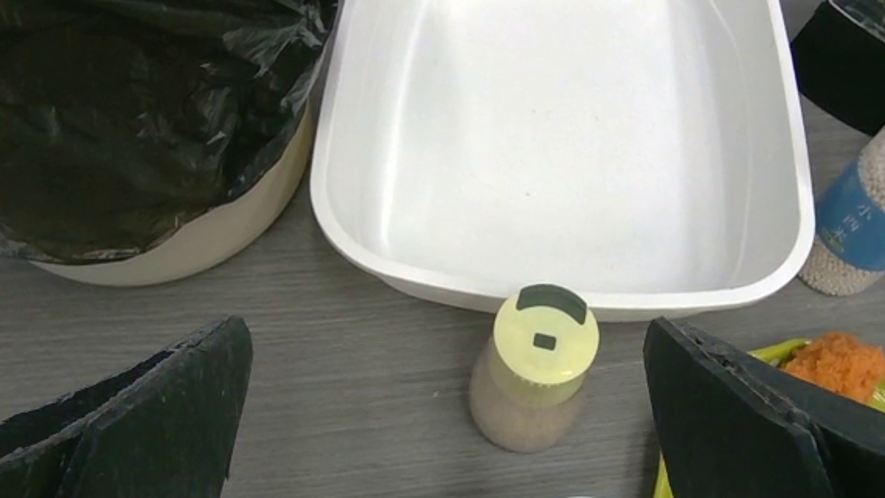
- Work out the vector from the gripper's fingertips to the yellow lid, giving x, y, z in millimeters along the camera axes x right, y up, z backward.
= (36, -15, -146)
